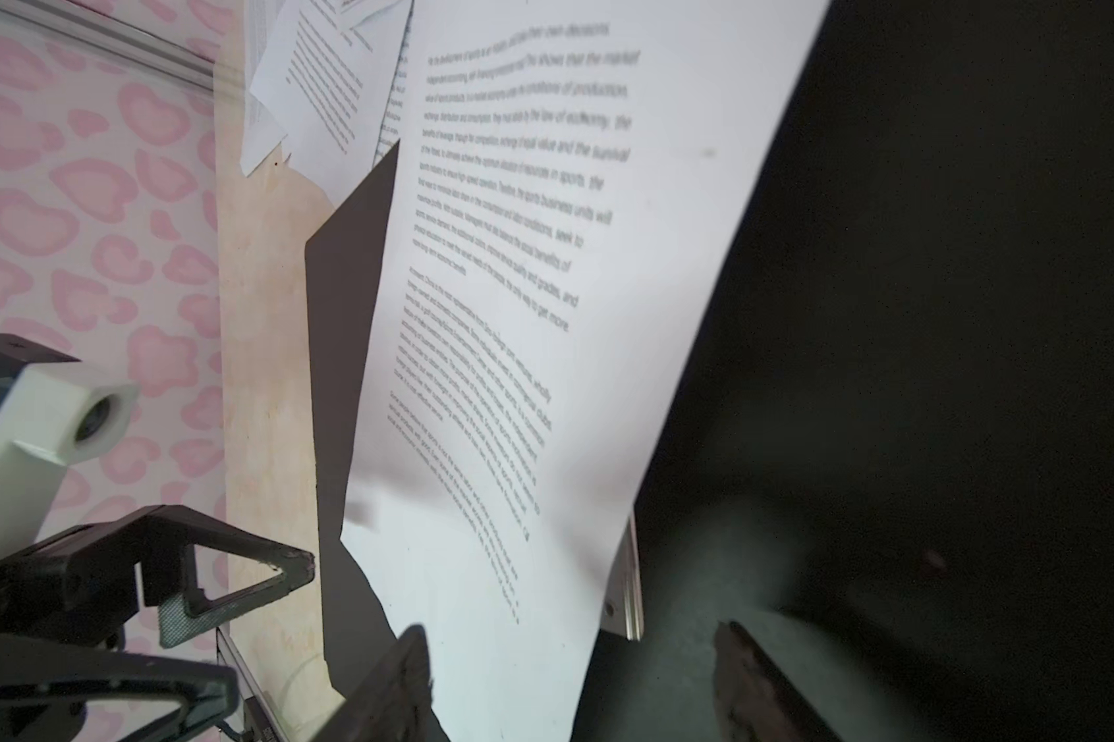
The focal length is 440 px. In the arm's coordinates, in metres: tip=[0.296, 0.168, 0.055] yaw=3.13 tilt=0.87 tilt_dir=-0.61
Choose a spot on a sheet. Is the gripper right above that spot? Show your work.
Sheet: at (593, 116)
Where the gripper would land: (671, 584)
Error right in the image: about -0.004 m
Error up in the image: about 0.112 m
Image right, in the arm's axes = (cos(yaw), sin(yaw)) = (cos(3.13), sin(3.13)) = (-1.000, 0.012)
Image up, in the arm's axes = (-sin(yaw), cos(yaw)) = (-0.012, -1.000)
Move = error right * image right + error up * image up = -0.004 * (-1.000, 0.012) + 0.112 * (-0.012, -1.000) = (0.003, -0.112) m
New position = tip + move = (0.296, 0.168) + (0.003, -0.112) = (0.299, 0.056) m
Distance to move = sqrt(0.003^2 + (-0.112)^2) = 0.112 m
Lined up (within 0.02 m)? 0.112 >= 0.02, so no
